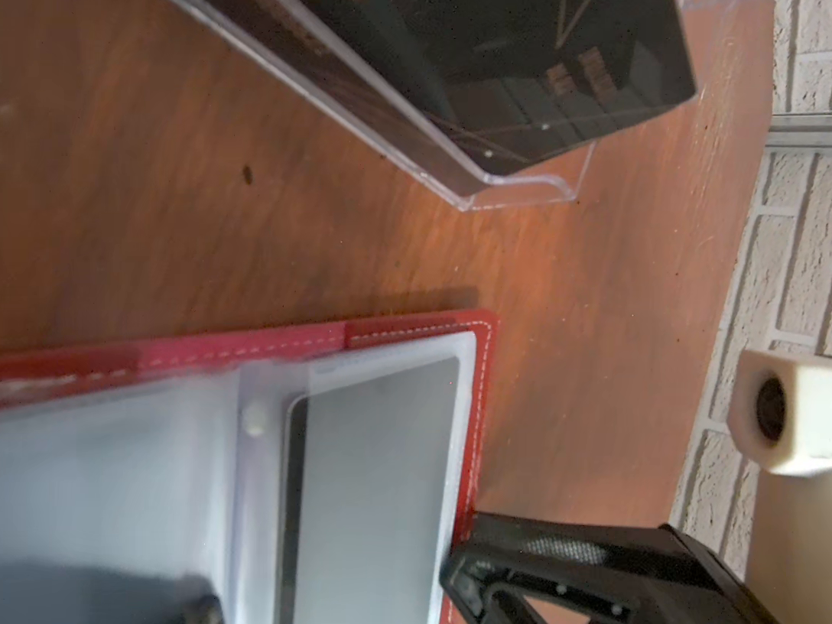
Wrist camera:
1. Would a camera move just long enough to touch the black VIP card @ column 426, row 4 be too short to touch the grey credit card @ column 368, row 520?
A: no
B: yes
B
2. If this photo were turned upside down, which would then appear higher in it: the grey credit card @ column 368, row 520 or the black VIP card @ column 426, row 4?
A: the grey credit card
B: the black VIP card
A
